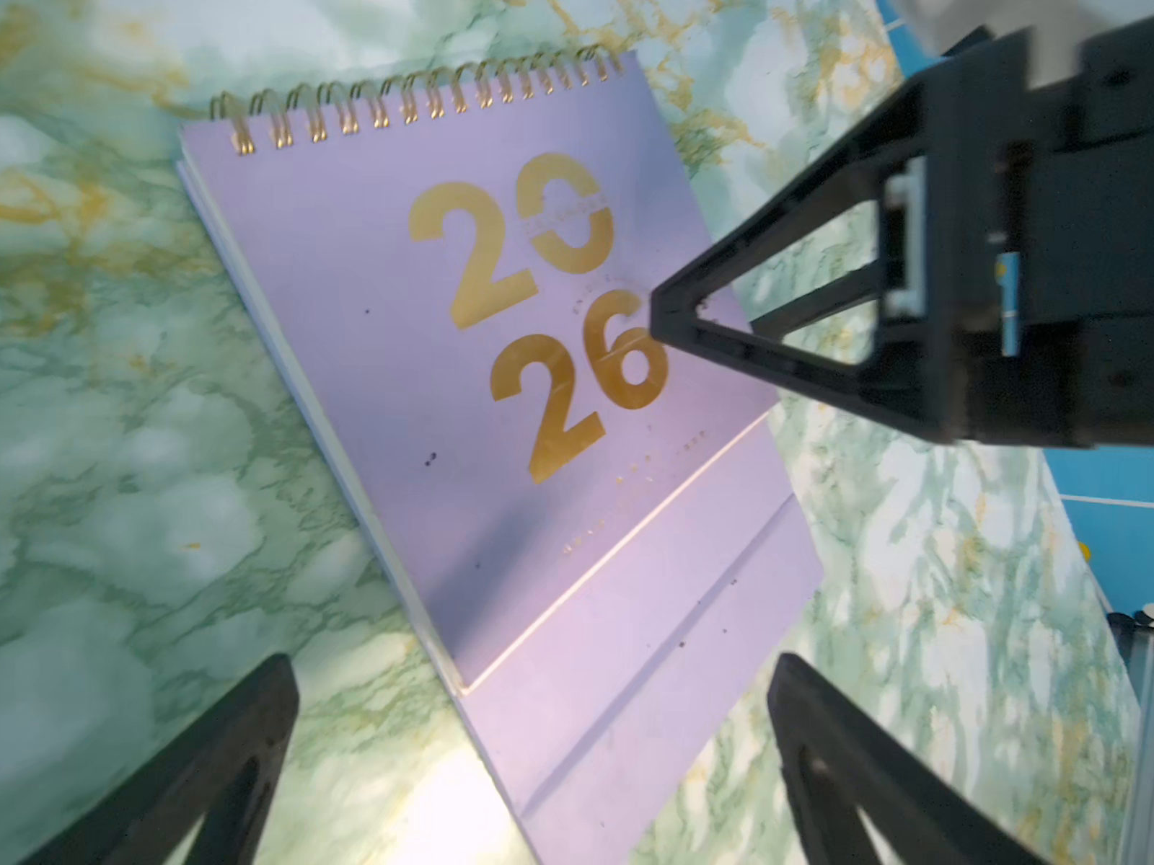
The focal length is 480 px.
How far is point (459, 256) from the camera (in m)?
0.14
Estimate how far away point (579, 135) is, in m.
0.17
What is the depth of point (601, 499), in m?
0.15
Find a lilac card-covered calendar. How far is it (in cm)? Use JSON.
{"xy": [450, 229], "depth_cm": 13.8}
